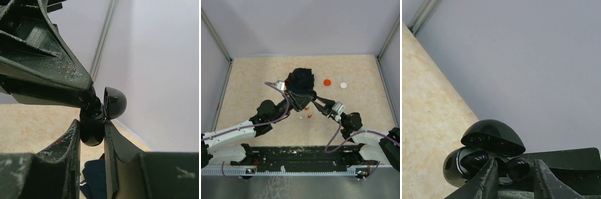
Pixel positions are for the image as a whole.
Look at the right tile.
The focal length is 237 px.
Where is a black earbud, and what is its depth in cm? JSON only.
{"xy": [517, 166], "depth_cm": 15.8}
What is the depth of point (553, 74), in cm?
68.3
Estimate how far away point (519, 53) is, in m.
0.706
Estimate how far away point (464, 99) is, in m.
0.812
